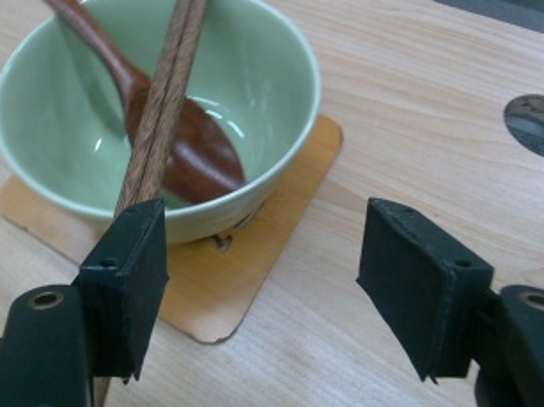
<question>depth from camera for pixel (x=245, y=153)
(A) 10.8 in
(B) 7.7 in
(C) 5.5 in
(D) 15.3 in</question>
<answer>B</answer>
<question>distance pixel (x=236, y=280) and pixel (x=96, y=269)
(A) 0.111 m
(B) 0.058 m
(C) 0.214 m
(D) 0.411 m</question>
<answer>A</answer>
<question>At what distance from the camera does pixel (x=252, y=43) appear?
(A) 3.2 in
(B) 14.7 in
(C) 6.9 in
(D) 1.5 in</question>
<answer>C</answer>
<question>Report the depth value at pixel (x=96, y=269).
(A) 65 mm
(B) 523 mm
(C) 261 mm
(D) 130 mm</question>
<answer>A</answer>
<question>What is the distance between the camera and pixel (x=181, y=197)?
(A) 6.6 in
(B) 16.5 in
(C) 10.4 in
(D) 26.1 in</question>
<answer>A</answer>
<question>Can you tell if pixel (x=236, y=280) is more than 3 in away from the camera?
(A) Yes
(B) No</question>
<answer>A</answer>
